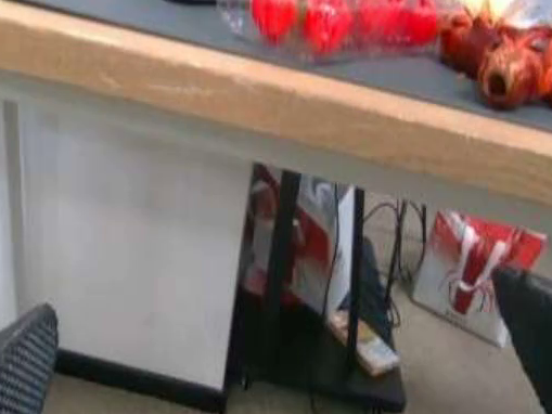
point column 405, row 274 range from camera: 1.819m
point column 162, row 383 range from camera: 1.117m
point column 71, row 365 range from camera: 1.110m
